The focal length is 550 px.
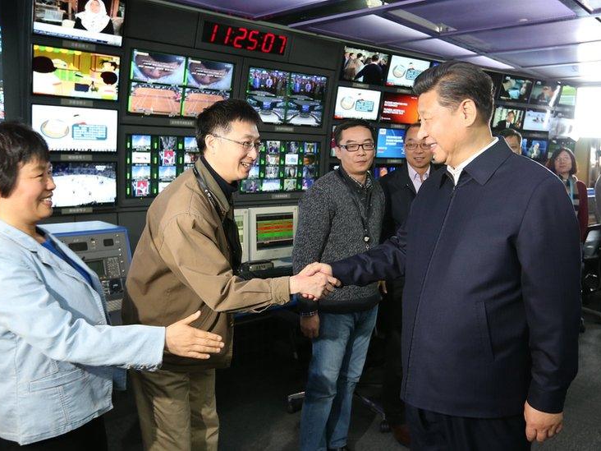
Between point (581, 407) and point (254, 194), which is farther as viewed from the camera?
point (254, 194)

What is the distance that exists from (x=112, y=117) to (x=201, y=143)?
212 centimetres

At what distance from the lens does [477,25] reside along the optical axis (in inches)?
179

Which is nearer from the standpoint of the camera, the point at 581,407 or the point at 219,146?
the point at 219,146

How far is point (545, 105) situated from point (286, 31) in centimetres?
446

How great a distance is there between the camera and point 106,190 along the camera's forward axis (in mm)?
3785

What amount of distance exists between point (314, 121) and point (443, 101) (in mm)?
3581

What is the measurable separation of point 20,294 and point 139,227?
2848 mm

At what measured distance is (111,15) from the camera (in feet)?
11.3

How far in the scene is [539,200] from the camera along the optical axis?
1.30m

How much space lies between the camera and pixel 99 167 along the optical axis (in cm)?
373

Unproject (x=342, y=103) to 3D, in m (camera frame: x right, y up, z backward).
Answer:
(0.40, 1.14, -5.12)

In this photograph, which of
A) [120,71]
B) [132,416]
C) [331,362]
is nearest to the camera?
[331,362]

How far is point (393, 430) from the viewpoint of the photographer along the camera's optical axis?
2827mm

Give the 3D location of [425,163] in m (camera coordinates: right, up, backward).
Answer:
(0.70, 0.35, -3.07)

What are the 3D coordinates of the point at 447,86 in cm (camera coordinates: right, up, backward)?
(38, 36, -144)

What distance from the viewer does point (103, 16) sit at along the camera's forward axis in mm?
3414

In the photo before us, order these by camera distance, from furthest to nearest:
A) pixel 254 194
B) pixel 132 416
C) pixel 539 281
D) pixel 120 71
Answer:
pixel 254 194, pixel 120 71, pixel 132 416, pixel 539 281

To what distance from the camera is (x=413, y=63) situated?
5.51m

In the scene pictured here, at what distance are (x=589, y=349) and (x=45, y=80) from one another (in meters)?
4.36

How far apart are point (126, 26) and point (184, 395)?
8.88 feet

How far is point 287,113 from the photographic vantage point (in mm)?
4764
